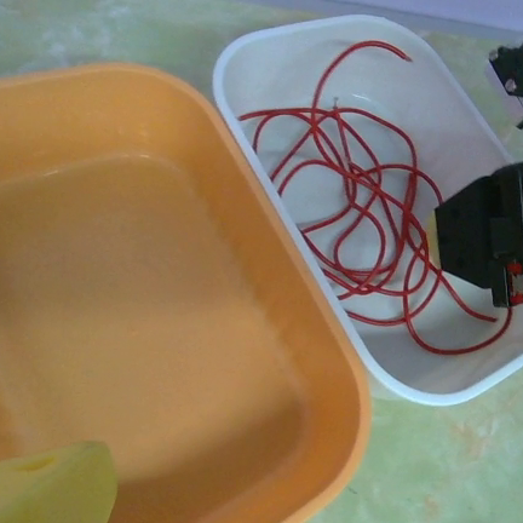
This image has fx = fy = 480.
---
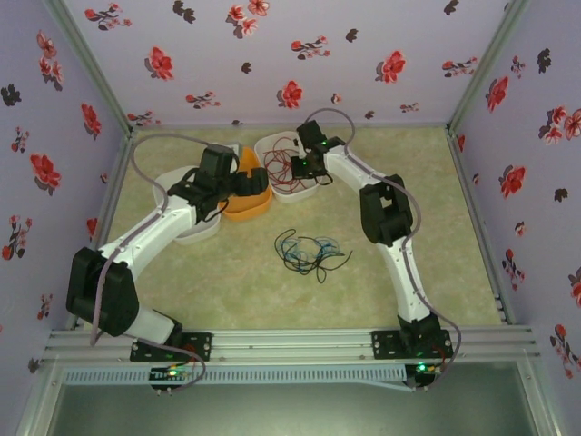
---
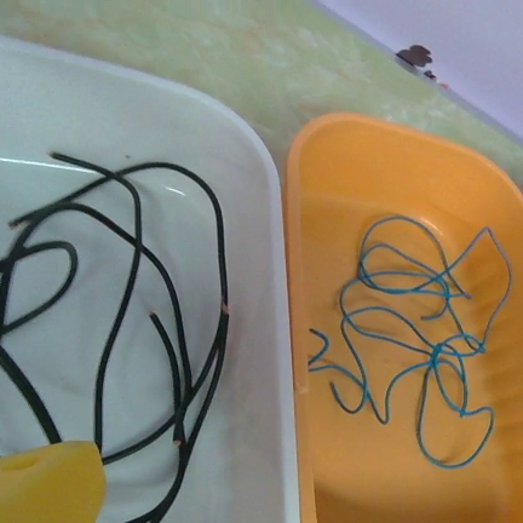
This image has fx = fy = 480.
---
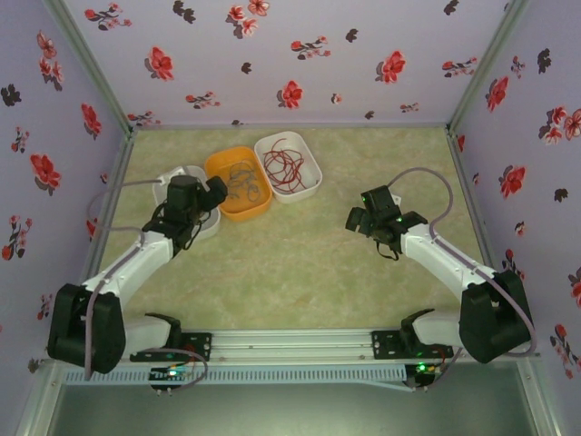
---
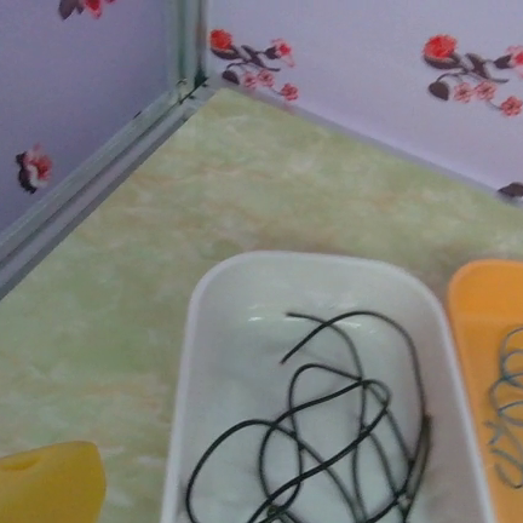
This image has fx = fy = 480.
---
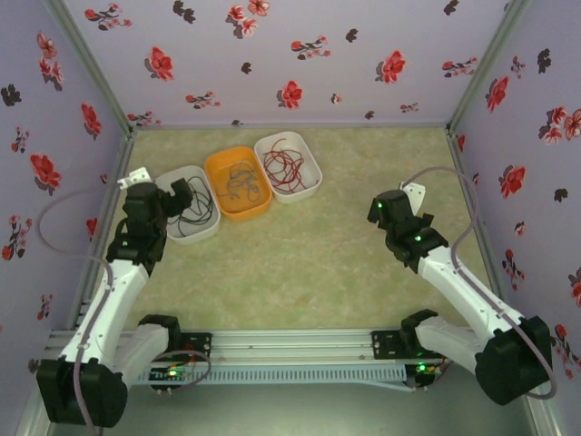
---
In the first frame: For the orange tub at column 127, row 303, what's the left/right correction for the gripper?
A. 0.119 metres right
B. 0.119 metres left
B. 0.119 metres left
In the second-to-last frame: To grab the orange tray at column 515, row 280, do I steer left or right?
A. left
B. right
B. right
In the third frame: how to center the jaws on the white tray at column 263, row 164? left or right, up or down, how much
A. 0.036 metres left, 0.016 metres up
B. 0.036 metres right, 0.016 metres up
A. 0.036 metres left, 0.016 metres up
